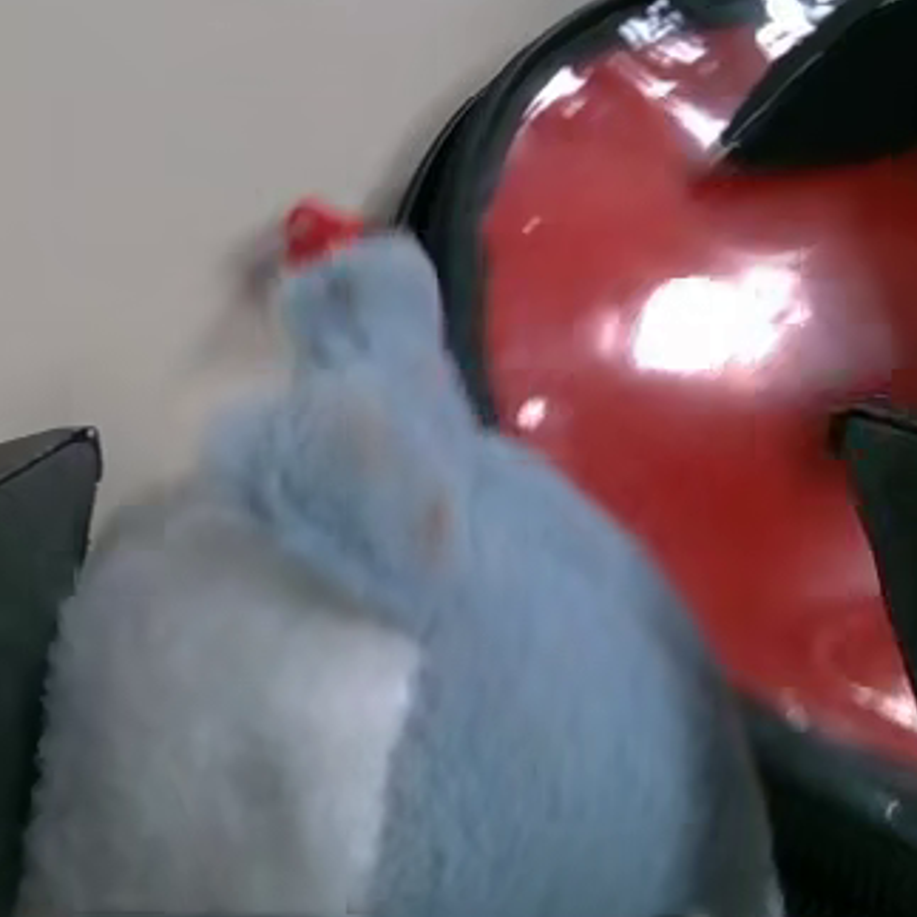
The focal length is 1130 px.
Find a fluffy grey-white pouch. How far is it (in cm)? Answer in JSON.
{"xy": [376, 637], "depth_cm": 7.5}
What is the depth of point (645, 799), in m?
0.074
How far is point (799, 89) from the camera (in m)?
0.174
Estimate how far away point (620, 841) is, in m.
0.071
